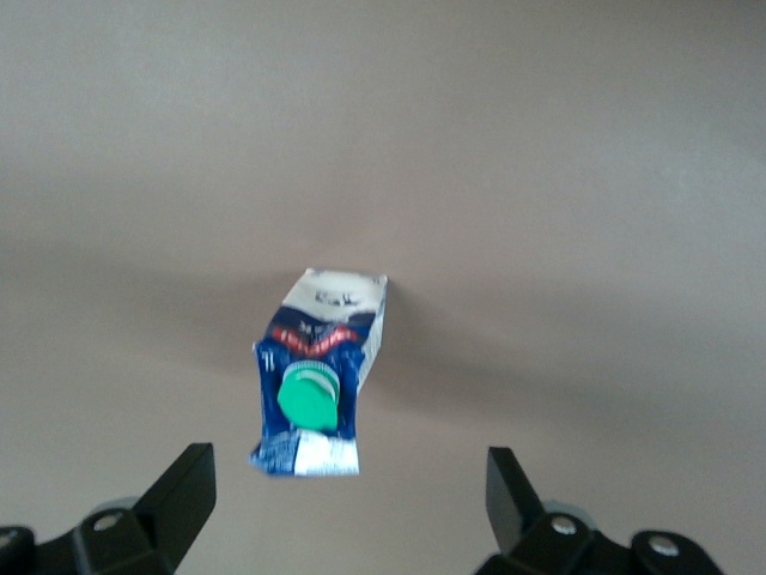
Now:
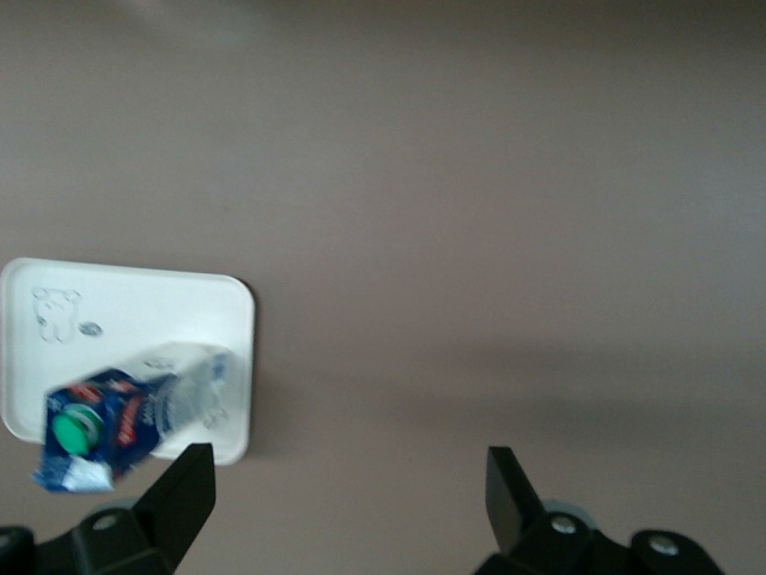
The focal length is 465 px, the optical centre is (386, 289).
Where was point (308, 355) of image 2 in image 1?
[0, 248]
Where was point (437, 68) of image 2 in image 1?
out of view
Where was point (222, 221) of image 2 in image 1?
out of view
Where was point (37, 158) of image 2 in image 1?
out of view
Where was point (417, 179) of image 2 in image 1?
[136, 50]
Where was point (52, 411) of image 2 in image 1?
moved
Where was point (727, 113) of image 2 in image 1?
[525, 38]
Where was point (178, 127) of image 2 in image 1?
out of view
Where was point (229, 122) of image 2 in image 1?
out of view
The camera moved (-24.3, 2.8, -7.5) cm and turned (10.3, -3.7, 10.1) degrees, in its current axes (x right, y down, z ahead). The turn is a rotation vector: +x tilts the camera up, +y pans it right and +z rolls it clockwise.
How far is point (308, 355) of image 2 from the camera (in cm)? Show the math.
Match in image 1: (0, 248)
Lens distortion: small
Without the rotation = (0, 248) rotated by (-10.3, 3.7, -10.1) degrees = (50, 395)
Disparity in x = 50 − 308 = -258 px
Pixels from centre = 50 − 386 = -336 px
Depth = (focal length × move right − pixels from centre × move ahead) ÷ disparity = (465 × (-24.3) − (-336) × (-7.5)) ÷ (-258) = (-11299.5 − 2520) ÷ (-258) = -13819.5 ÷ (-258) = 53.6 cm
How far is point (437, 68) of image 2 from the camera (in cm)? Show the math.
Match in image 1: out of view, so can't triangulate
Depth ≈ 49.0 cm
